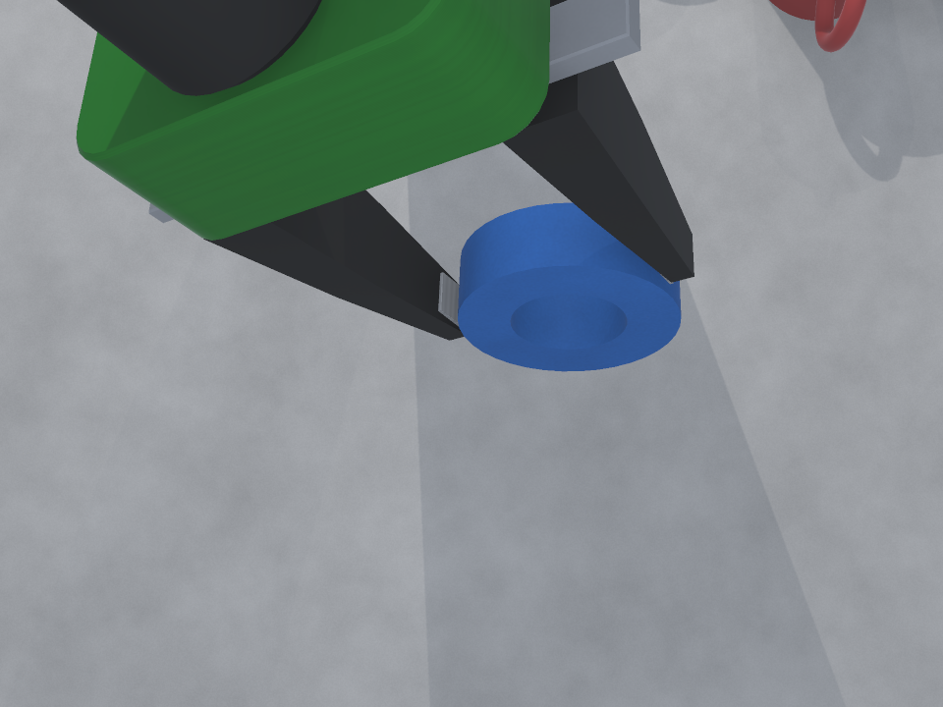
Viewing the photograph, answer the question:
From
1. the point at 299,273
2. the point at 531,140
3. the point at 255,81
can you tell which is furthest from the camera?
the point at 299,273

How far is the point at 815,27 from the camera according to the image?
0.689 m

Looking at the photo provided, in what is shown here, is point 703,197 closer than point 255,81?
No

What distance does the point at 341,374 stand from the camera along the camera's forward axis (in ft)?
2.278

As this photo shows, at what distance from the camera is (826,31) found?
67.7 cm

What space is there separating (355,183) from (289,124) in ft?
0.075

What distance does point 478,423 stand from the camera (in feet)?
2.266

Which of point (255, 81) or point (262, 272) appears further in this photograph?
point (262, 272)

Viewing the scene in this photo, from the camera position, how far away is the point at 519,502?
686mm

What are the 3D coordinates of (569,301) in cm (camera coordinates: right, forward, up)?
(2.8, 37.3, 1.5)

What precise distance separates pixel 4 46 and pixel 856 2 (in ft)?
1.501

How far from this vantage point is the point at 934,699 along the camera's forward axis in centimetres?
67.2

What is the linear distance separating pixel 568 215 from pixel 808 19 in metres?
0.444

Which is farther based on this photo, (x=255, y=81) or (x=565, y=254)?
(x=565, y=254)

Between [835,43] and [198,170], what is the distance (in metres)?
0.472

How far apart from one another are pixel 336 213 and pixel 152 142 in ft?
0.235

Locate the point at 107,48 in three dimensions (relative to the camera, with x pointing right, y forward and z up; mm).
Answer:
(-79, 280, 67)

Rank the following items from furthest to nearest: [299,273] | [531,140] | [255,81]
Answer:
[299,273] → [531,140] → [255,81]

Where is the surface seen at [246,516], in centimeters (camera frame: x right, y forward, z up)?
(-12.0, 68.5, -8.7)

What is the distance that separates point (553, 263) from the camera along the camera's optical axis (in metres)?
0.326

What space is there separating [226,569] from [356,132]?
46.9 centimetres

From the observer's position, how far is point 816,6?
0.691 meters

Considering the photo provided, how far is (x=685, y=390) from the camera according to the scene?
2.272ft
